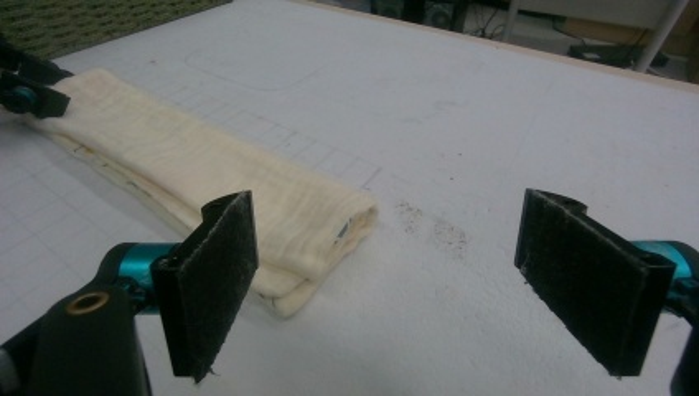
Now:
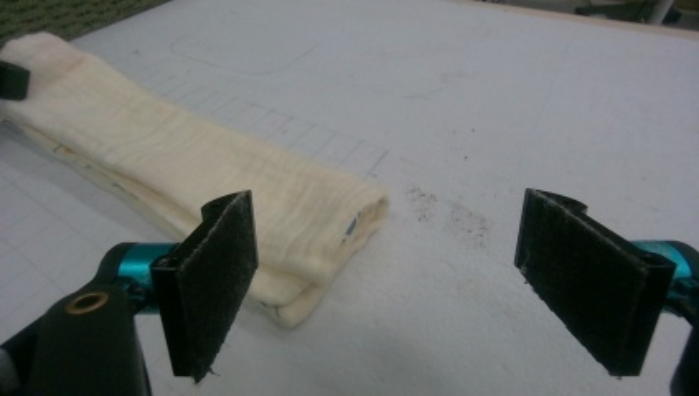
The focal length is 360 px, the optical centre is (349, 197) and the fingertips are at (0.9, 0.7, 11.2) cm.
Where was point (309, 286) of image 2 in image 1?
[303, 281]
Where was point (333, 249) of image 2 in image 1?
[326, 250]
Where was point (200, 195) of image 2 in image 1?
[207, 196]
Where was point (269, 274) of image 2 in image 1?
[268, 269]
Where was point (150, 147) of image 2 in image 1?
[165, 151]
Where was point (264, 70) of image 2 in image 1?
[272, 87]
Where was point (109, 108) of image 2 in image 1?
[130, 115]
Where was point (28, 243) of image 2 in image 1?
[47, 230]
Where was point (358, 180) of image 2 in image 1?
[352, 190]
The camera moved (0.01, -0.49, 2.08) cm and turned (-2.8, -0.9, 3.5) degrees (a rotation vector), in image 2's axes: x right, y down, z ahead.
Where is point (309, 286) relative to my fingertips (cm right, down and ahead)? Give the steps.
Same point in image 1: (303, 281)
Lens distortion: small
With the camera's turn undone = (303, 281) rotated by (2.8, 0.9, -3.5) degrees = (314, 265)
Parallax in y = 265 - 286 = -21 px
Pixels from centre = 265 - 197 = 68 px
Depth = (focal length * move down - pixels from centre * move ahead) / parallax = (360 * (-0.49) - 68 * 2.08) / (-21) = (-176.4 - 141.44) / (-21) = -317.84 / (-21) = 15.1 cm
Right of the camera = (x - centre x) * depth / focal length = (309 - 349) * 15.1 / 360 = -1.7 cm
Down from the camera = (y - centre y) * depth / focal length = (286 - 197) * 15.1 / 360 = 3.7 cm
Offset = (right, down, depth) - fingertips = (-1.7, 3.7, 15.1) - (0.9, 0.7, 11.2) = (-2.6, 3.0, 3.9) cm
Would closing now pinch that exact spot? no
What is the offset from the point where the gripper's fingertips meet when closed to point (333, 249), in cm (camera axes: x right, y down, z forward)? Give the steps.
Same point in image 1: (326, 250)
Lens distortion: small
With the camera's turn undone = (326, 250) rotated by (2.8, 0.9, -3.5) degrees = (335, 233)
Parallax in y = 233 - 249 = -16 px
Pixels from centre = 233 - 197 = 36 px
Depth = (focal length * move down - pixels from centre * move ahead) / parallax = (360 * (-0.49) - 36 * 2.08) / (-16) = (-176.4 - 74.88) / (-16) = -251.28 / (-16) = 15.7 cm
Right of the camera = (x - centre x) * depth / focal length = (333 - 349) * 15.7 / 360 = -0.7 cm
Down from the camera = (y - centre y) * depth / focal length = (249 - 197) * 15.7 / 360 = 2.3 cm
Offset = (right, down, depth) - fingertips = (-0.7, 2.3, 15.7) - (0.9, 0.7, 11.2) = (-1.6, 1.6, 4.5) cm
Would closing now pinch that exact spot? no
